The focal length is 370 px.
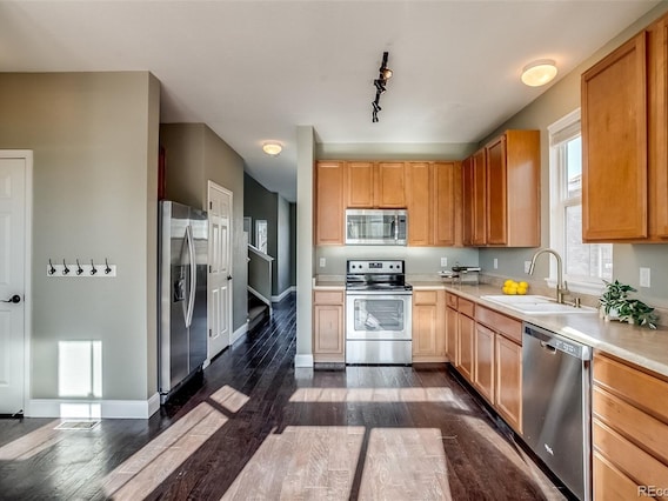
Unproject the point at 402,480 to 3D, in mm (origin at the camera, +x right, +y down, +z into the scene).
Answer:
(385, 1285, 2053)

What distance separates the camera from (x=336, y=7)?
208 cm

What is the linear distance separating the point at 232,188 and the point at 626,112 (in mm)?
4374

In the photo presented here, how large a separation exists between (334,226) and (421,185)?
3.86 feet

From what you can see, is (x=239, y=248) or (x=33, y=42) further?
(x=239, y=248)

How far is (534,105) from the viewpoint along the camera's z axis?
3.36 metres

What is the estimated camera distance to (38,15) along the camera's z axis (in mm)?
2203

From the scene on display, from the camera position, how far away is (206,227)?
3.95 m

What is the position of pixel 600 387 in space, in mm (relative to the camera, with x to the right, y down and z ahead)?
(1189, 611, 1630)

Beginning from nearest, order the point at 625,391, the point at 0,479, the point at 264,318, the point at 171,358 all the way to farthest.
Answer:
the point at 625,391 → the point at 0,479 → the point at 171,358 → the point at 264,318

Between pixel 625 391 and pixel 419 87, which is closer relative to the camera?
pixel 625 391

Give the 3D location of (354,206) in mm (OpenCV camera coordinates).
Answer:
(253, -538, 4494)

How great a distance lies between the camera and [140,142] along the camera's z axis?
2873mm

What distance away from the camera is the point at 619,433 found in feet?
4.98

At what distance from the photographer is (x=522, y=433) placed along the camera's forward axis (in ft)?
7.55

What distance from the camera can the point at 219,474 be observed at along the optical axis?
2128 mm

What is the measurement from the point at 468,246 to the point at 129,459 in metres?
3.80

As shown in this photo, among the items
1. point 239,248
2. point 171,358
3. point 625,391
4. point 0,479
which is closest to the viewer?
point 625,391

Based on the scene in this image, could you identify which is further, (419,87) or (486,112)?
(486,112)

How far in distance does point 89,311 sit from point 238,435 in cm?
150

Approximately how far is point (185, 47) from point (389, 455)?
3.01 m

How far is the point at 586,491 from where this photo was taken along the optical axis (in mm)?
1709

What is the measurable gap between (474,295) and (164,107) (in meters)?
3.44
